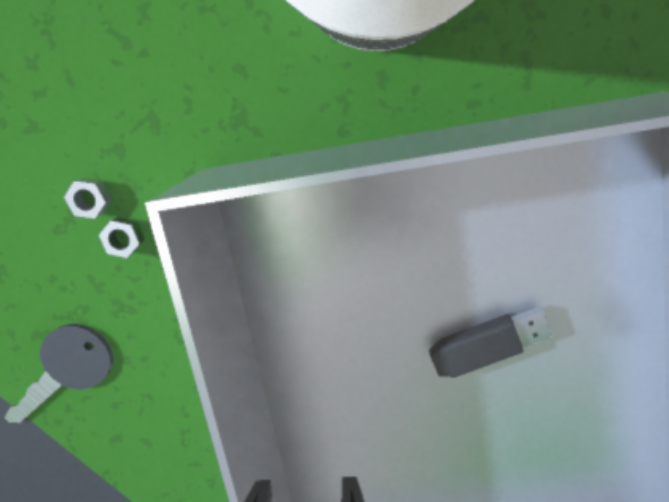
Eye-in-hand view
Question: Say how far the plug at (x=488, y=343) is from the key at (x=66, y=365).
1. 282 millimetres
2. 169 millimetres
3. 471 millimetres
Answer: 2.

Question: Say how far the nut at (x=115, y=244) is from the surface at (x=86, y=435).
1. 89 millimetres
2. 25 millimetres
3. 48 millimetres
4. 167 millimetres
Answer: 1.

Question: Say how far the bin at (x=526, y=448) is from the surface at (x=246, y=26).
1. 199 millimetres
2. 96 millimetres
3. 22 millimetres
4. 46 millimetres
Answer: 1.

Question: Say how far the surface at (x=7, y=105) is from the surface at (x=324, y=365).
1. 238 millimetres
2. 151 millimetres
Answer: 2.

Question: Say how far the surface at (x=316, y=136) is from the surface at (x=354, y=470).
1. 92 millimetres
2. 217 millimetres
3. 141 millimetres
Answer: 3.

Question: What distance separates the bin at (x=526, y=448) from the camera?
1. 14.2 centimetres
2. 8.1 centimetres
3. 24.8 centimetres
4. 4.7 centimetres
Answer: 3.

